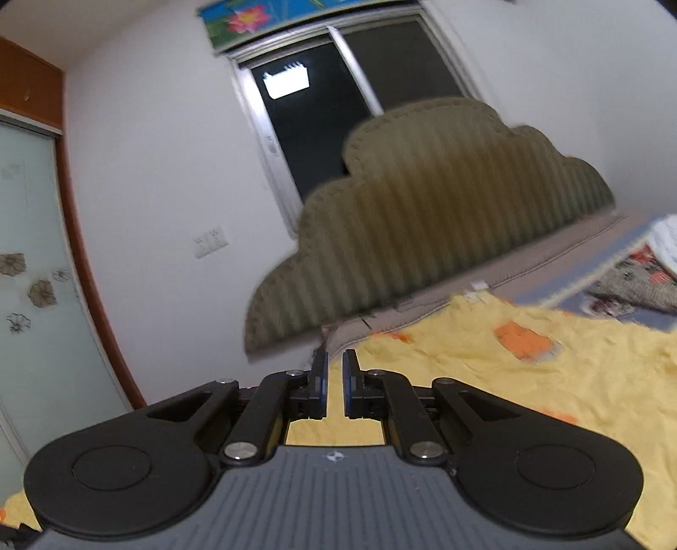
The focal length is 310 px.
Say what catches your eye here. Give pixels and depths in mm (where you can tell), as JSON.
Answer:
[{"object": "dark window", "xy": [322, 102]}, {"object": "padded headboard", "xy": [423, 203], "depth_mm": 1220}]

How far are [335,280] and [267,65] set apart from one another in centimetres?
114.9

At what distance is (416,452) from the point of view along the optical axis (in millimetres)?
53

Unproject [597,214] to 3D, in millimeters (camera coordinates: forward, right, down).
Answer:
(1138, 1289, -359)

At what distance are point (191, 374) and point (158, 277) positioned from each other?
497 millimetres

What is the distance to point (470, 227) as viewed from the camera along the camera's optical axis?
1232 mm

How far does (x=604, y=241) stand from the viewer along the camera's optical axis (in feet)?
2.565

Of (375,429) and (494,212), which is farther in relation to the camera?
(494,212)

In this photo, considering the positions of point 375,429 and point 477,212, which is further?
point 477,212

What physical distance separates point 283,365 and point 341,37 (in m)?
1.652

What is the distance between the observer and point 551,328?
48.8 cm

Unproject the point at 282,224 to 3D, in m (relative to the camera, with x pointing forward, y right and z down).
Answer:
(1.296, -0.239, -0.262)

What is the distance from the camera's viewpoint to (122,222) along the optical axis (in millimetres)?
1286

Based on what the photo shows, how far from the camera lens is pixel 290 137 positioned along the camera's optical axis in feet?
4.331

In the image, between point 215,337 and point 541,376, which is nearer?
point 541,376

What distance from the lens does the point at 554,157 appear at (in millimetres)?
1175

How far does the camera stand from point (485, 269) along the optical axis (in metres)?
1.161

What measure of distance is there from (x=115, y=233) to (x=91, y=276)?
0.286 meters
